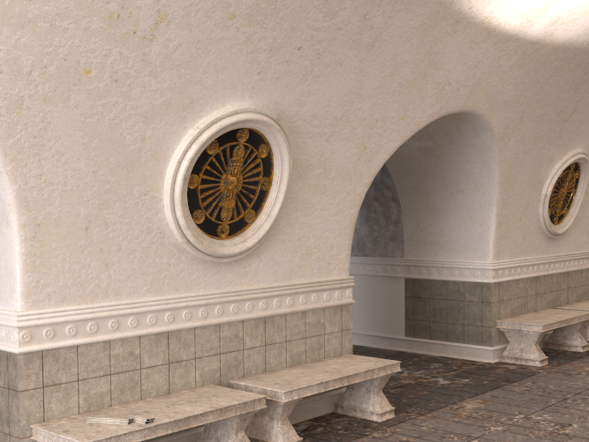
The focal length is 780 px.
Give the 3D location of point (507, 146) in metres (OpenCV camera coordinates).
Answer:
(2.42, -0.85, 8.85)

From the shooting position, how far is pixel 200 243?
5851 millimetres

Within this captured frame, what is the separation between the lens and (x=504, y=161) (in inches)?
354

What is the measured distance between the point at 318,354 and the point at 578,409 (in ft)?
8.06

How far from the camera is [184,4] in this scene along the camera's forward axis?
496 centimetres

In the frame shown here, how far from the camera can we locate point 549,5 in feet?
23.2

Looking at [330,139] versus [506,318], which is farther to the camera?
[506,318]

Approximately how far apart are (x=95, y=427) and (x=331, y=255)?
2.90 meters

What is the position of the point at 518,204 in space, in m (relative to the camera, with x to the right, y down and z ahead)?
(2.79, -0.21, 9.63)

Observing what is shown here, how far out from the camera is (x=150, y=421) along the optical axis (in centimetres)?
499

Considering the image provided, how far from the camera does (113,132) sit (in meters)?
5.18

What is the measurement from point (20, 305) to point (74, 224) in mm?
616

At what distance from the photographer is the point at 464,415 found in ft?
22.7

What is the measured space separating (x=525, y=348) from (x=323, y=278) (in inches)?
135

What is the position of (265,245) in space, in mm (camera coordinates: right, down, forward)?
(-240, 206, 6504)

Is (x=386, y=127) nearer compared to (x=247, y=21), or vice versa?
(x=247, y=21)

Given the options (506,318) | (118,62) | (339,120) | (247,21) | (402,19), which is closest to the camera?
(118,62)

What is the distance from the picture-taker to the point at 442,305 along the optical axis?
9.81 meters

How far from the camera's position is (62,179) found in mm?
5042

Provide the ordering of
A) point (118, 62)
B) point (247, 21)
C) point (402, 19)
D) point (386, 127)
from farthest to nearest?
point (386, 127) → point (402, 19) → point (247, 21) → point (118, 62)

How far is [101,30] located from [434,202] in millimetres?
5887

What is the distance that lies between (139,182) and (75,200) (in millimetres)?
487

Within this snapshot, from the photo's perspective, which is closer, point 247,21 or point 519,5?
point 247,21
